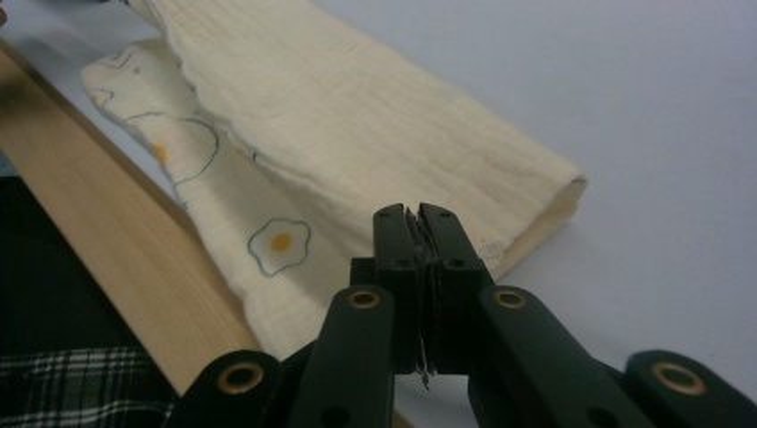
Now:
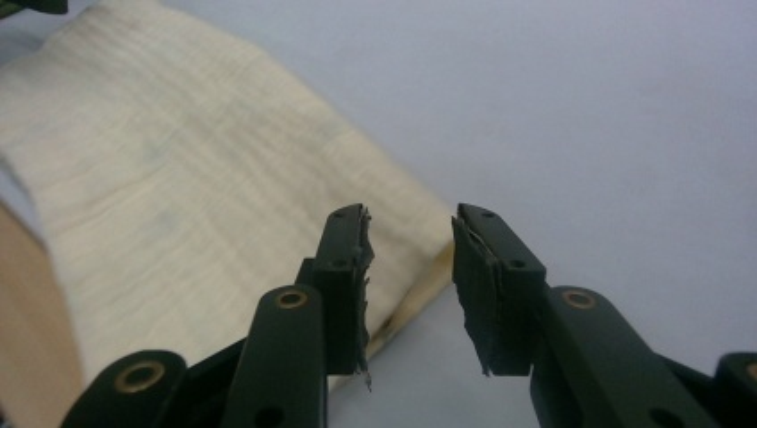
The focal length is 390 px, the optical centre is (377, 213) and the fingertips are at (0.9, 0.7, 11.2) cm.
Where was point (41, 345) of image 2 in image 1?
[162, 281]
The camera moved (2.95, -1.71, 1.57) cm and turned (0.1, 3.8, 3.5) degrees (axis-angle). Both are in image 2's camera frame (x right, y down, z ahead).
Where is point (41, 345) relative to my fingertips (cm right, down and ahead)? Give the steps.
Same point in image 1: (162, 281)
Lens distortion: small
Corrected for the turn = (162, 281) rotated by (-0.1, -3.8, -3.5) degrees = (132, 299)
Disparity in x = 132 - 41 = 91 px
Pixels from centre = 132 - 377 = -245 px
Depth = (focal length · move right - pixels from centre · move ahead) / disparity = (390 · 2.95 - (-245) · 1.57) / 91 = (1150.5 - (-384.65)) / 91 = 1535.15 / 91 = 16.9 cm
Right of the camera ≈ -14.7 cm
Down from the camera ≈ 5.8 cm
From the fingertips = (right, down, depth) - fingertips = (-14.7, 5.8, 16.9) - (0.9, 0.7, 11.2) = (-15.6, 5.1, 5.7) cm
Between the fingers? no
